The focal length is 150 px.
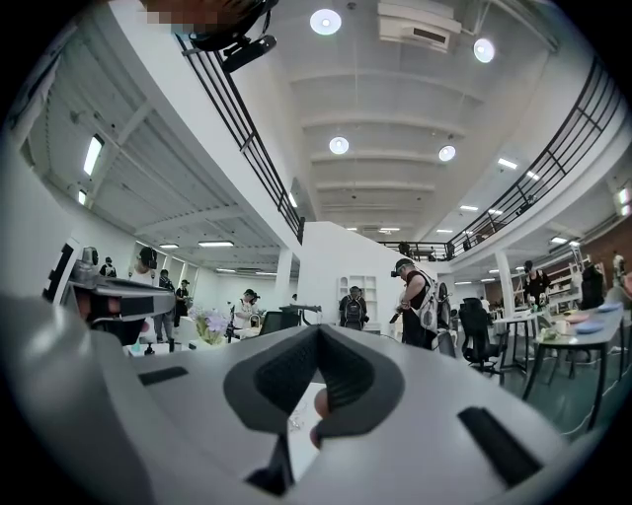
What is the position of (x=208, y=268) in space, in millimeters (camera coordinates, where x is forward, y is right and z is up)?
(6648, -5654, -878)

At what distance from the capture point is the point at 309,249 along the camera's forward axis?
4.800 m

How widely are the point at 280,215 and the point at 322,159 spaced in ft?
13.150

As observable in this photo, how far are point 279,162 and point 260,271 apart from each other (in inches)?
179.76

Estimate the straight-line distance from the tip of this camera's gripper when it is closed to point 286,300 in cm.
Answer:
376.4

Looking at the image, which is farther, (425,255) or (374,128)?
(425,255)

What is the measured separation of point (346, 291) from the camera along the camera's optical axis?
4.009m

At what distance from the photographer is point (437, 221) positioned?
664.2cm

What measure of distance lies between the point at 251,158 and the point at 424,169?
6.947 m

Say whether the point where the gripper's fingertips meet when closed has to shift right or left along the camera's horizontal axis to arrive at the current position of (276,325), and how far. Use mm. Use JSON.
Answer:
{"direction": "left", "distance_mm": 563}

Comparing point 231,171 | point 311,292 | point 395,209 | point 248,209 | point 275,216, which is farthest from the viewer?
point 395,209

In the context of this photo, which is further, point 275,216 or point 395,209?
point 395,209

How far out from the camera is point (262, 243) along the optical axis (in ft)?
13.877

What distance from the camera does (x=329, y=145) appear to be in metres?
5.070

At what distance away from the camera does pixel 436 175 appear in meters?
5.421

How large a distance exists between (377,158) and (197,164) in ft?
20.080

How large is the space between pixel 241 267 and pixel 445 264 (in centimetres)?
927.9

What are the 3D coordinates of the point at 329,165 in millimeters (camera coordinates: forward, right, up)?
(5948, 458, 3771)

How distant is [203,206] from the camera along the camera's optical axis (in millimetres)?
2506

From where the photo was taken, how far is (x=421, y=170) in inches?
213.74

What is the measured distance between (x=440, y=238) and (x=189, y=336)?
13265 mm

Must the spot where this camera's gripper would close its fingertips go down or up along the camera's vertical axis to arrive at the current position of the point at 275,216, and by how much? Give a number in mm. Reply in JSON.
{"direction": "up", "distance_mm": 775}

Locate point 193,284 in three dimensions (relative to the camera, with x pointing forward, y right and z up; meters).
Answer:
(6.004, -6.204, -1.623)

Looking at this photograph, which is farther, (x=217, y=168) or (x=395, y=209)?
(x=395, y=209)

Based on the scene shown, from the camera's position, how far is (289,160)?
426.3cm

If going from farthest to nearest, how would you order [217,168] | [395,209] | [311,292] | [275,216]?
[395,209] > [311,292] > [275,216] > [217,168]

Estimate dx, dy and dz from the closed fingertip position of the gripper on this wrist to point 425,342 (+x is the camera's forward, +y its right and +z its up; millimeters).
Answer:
(928, 948, -755)
